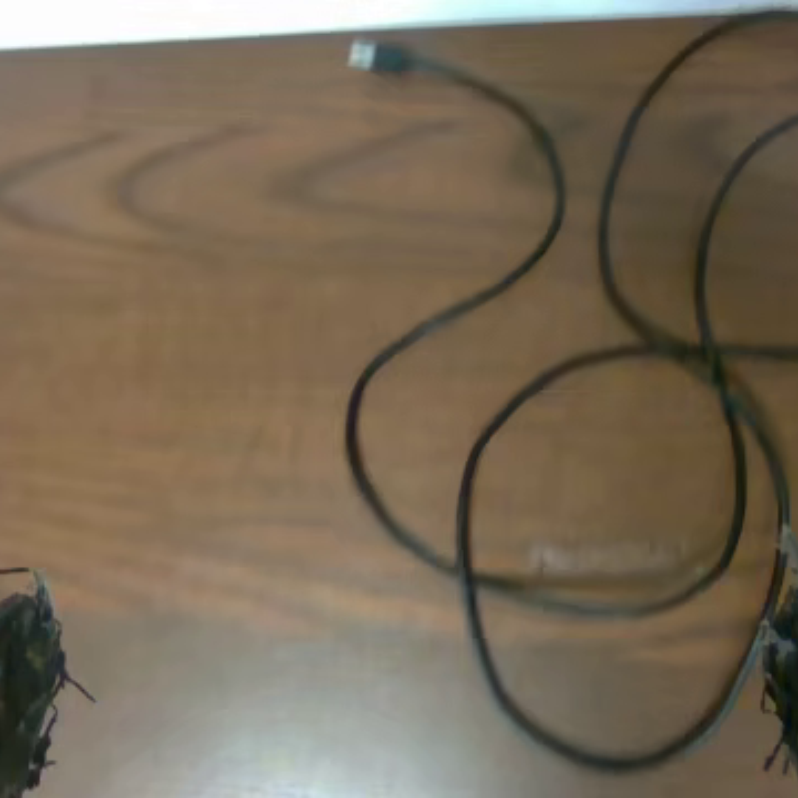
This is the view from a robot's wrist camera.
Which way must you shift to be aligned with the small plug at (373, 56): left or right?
left
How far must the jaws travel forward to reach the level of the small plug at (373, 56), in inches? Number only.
15
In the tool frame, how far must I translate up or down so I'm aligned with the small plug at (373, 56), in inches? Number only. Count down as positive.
-3
